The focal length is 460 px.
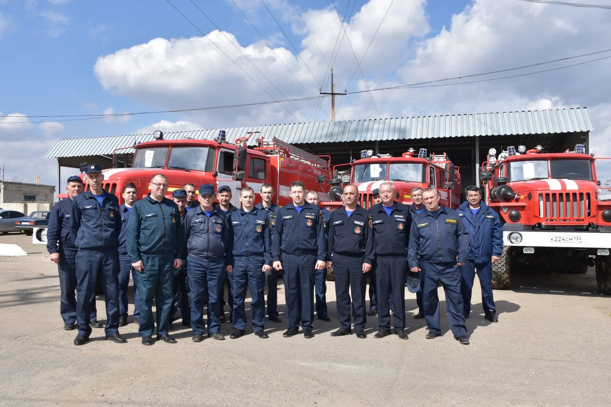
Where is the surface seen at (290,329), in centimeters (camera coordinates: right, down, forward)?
(-17, 149, 541)

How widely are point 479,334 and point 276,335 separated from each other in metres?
2.41

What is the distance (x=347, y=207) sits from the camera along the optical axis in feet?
18.1

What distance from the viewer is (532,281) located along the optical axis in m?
9.66

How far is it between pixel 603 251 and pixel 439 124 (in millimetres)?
12384

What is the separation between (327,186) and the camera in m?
14.0

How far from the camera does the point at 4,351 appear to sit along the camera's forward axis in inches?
184

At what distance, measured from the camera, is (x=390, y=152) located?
23.6m

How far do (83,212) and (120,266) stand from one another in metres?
1.09

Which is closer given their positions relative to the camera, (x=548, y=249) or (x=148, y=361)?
(x=148, y=361)

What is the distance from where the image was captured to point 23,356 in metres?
4.53

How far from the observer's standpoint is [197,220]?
5277 millimetres

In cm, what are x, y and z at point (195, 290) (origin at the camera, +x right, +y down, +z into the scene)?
(-125, 99, 522)

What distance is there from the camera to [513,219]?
8.20m

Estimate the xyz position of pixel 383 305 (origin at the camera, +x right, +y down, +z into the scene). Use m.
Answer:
(0.92, 1.20, 5.42)

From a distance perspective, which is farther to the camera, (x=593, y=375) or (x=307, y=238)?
(x=307, y=238)

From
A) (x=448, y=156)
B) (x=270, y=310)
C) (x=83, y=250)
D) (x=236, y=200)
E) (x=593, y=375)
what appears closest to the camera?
(x=593, y=375)

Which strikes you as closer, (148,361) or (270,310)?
(148,361)

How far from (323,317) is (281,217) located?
1.71 metres

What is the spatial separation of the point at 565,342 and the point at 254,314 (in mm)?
3507

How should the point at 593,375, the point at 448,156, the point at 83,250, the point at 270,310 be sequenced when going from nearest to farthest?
the point at 593,375 → the point at 83,250 → the point at 270,310 → the point at 448,156

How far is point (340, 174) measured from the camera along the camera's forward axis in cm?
1386

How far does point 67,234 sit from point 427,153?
20.2 meters
